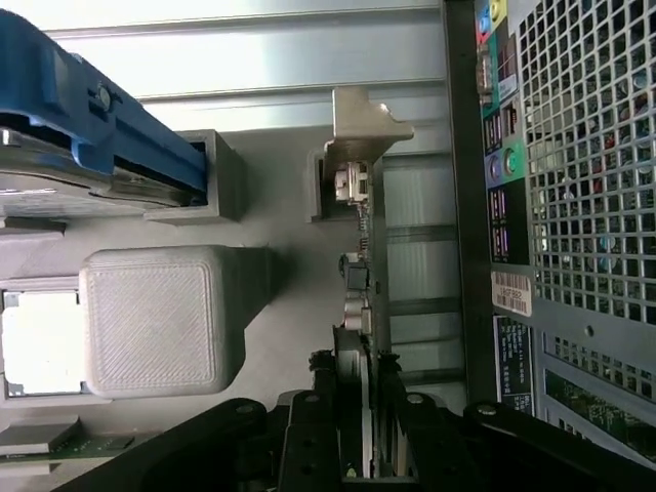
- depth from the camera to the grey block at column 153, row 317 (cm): 7.5
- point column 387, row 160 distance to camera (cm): 21.8
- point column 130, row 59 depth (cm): 21.7
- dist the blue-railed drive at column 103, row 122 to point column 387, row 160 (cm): 15.3
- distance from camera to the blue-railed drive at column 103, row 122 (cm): 9.3
